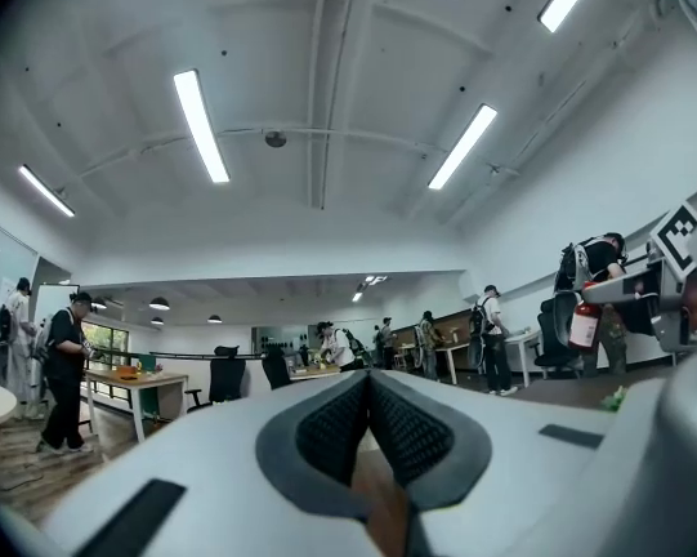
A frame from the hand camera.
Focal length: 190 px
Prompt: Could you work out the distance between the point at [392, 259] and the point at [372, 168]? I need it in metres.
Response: Somewhere around 1.484 m.

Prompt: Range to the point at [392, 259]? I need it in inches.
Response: It's 124.9 in away.

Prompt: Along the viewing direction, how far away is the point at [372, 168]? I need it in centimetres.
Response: I'd estimate 264.2 cm.

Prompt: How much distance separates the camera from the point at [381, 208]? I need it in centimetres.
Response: Looks like 348.0 cm.

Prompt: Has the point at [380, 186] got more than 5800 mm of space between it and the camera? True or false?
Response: false

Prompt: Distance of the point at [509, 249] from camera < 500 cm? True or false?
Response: true

